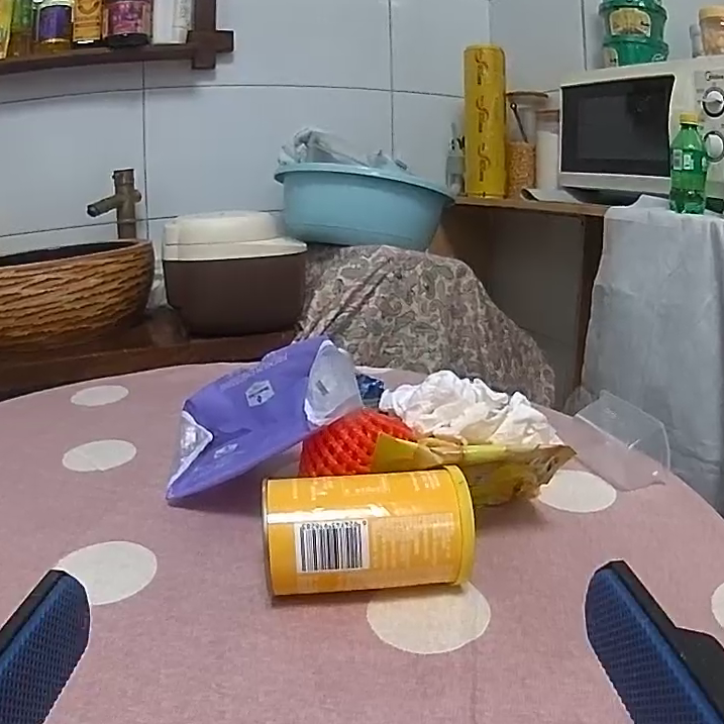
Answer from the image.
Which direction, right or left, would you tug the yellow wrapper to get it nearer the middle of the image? left
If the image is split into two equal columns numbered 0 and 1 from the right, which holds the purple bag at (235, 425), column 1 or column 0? column 1
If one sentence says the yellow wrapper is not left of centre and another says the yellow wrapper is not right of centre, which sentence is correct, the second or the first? the first
